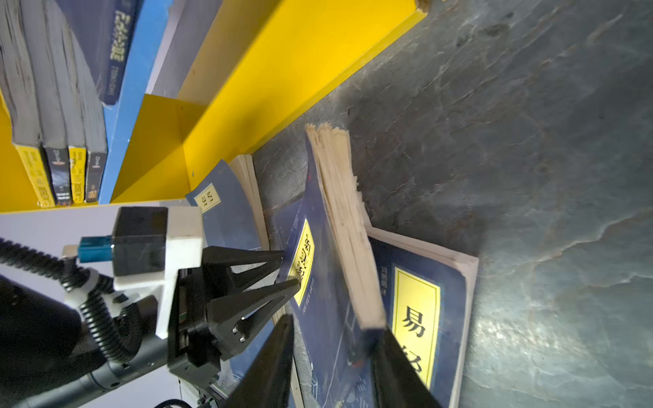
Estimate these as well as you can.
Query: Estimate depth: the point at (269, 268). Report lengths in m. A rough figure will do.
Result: Roughly 0.23m.
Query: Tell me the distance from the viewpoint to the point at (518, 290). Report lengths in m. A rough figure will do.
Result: Estimated at 0.13m.
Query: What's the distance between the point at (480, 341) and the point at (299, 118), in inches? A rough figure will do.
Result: 9in or so.
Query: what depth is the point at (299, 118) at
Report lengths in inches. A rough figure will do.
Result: It's about 10in away.
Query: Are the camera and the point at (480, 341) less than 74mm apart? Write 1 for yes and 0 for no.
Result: 0
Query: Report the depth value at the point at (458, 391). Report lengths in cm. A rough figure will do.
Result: Maybe 13cm.
